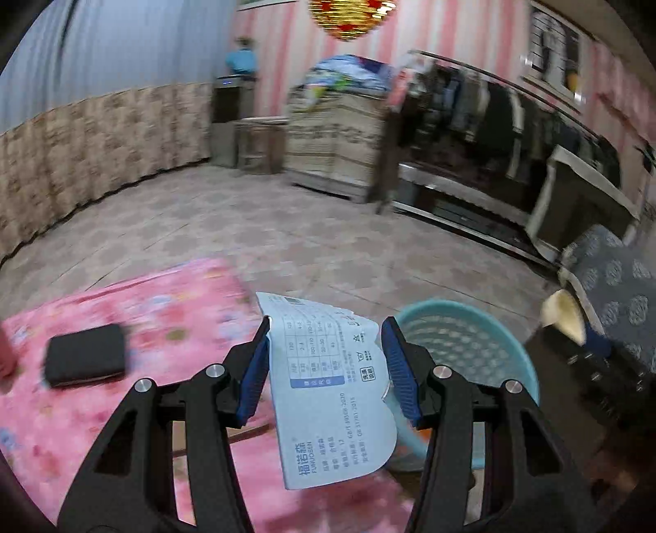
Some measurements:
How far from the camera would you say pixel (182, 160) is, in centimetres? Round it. 225 centimetres
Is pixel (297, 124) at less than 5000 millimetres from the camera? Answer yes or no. yes
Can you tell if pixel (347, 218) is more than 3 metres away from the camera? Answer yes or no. no
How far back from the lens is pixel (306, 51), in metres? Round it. 1.84 metres
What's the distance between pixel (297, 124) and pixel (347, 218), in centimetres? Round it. 90 centimetres
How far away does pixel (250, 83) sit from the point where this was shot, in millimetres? 2070 millimetres
